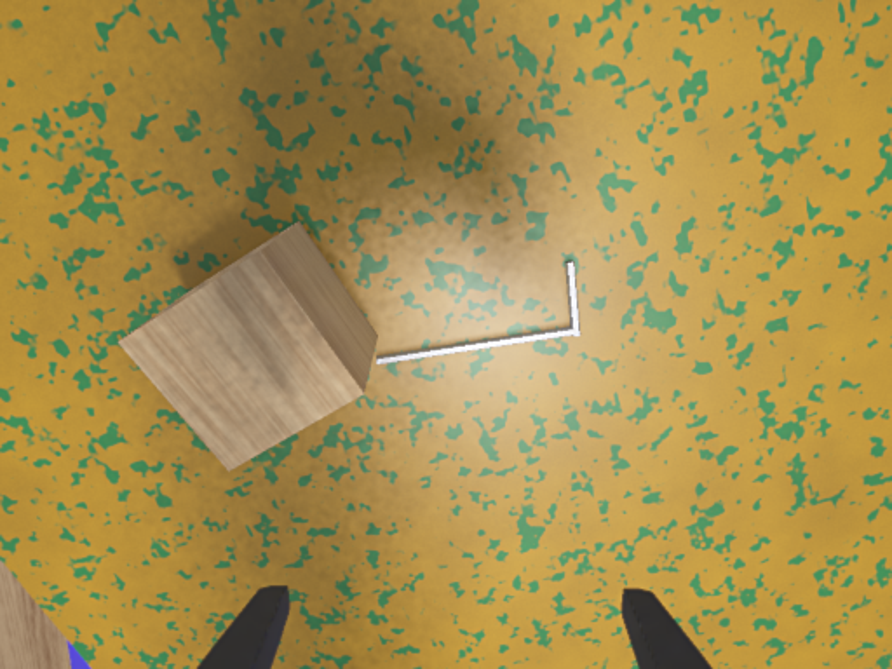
Q1. How far ahead of the fingertips, in the direction they point, is the hex key at (502,340)?
A1. 4.7 in in the pointing direction.

Q2. distance camera the cube at (258,349)
A2. Looks like 7.1 in.

Q3. Tell me the gap between the fingertips and the surface at (316,662).
A3. Approximately 8.2 in.

Q4. Tell me the sideways offset of the cube at (258,349) relative to the end effector.
A4. Estimate: 2.4 in left.

Q5. Which way, and how far, should the hand shift sideways to be centered on the hex key at (502,340)?
A5. Looks like 0.7 in right.

Q6. distance gripper fingertips→the surface at (607,432)?
A6. Around 5.7 in to the surface at (607,432).

Q7. With 9.1 in more along my pointing direction, would I still be short of the surface at (178,291)? (Y/N)
A7. N

Q8. Check: the surface at (178,291) lies to the left of the end effector? (Y/N)
A8. Y

